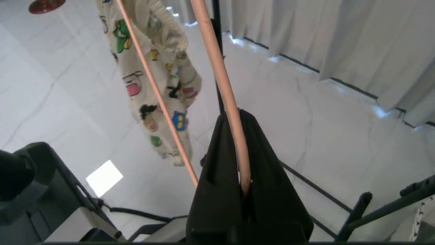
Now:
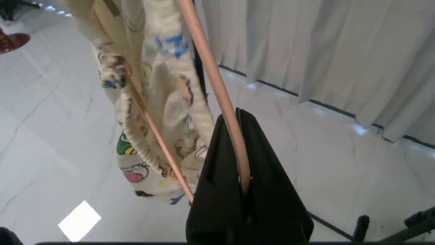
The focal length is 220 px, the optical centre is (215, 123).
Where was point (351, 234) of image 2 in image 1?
[352, 208]
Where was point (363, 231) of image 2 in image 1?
[364, 206]
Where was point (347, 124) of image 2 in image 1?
[367, 105]
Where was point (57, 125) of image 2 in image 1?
[87, 84]
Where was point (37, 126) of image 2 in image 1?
[70, 84]
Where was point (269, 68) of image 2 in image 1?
[293, 43]
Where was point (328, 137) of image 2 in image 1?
[345, 116]
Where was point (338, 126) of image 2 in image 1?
[356, 107]
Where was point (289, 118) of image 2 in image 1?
[307, 95]
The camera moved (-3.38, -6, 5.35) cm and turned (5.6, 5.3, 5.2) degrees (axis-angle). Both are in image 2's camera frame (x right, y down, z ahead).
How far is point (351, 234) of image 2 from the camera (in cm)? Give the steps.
Same point in image 1: (352, 208)
Lens distortion: small
Without the rotation = (352, 208) rotated by (-5.6, -5.3, -5.2) degrees = (338, 216)
Disparity in y = 216 - 234 = -18 px
Pixels from centre = 216 - 123 = 93 px
Depth = (focal length × move down - pixels from centre × move ahead) / disparity = (220 × (-6) - 93 × 5.35) / (-18) = (-1320 - 497.55) / (-18) = -1817.55 / (-18) = 101.0 cm
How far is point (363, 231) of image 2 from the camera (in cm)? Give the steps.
Same point in image 1: (364, 206)
Lens distortion: small
Without the rotation = (364, 206) rotated by (-5.6, -5.3, -5.2) degrees = (349, 213)
Disparity in y = 213 - 231 = -18 px
Pixels from centre = 213 - 123 = 90 px
Depth = (focal length × move down - pixels from centre × move ahead) / disparity = (220 × (-6) - 90 × 5.35) / (-18) = (-1320 - 481.5) / (-18) = -1801.5 / (-18) = 100.1 cm
